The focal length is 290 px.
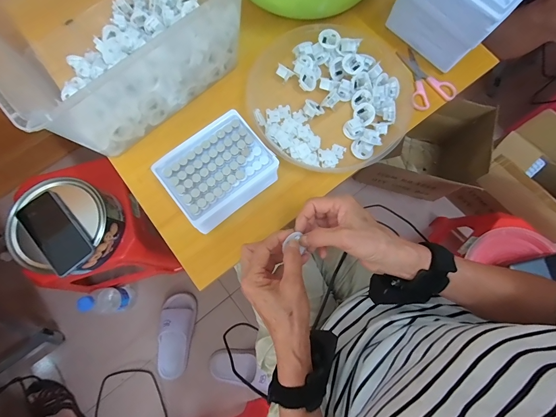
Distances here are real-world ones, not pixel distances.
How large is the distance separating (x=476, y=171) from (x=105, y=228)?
86.3 centimetres

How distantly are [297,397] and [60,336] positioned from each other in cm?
85.1

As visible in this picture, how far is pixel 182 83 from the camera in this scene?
395 mm

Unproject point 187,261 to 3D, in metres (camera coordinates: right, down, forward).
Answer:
(-0.122, 0.071, 0.392)

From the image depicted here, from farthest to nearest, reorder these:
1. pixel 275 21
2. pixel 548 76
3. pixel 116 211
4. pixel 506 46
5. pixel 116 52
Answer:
pixel 548 76 > pixel 506 46 > pixel 116 211 > pixel 275 21 > pixel 116 52

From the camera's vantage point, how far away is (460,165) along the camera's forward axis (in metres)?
0.834

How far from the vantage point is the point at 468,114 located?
2.586ft

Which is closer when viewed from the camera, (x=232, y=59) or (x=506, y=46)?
(x=232, y=59)

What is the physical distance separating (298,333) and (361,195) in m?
0.727

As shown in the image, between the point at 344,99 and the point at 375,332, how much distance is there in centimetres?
33.3

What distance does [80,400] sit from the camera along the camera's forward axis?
0.792 metres

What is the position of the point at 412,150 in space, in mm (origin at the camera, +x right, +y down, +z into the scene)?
(445, -191, 956)

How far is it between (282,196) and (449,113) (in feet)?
2.221

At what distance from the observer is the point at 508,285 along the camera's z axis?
0.982ft

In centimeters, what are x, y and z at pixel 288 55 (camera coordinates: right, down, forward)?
(1.7, -24.4, 46.1)

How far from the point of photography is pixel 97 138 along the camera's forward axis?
38.1 cm

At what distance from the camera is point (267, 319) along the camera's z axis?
0.289 meters

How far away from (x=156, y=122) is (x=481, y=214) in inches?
35.20

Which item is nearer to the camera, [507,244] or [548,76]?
[507,244]

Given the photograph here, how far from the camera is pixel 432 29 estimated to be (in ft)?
1.365

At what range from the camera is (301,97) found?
17.67 inches

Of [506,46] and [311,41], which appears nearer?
[311,41]

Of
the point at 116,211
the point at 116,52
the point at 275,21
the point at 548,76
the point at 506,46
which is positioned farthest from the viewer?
the point at 548,76
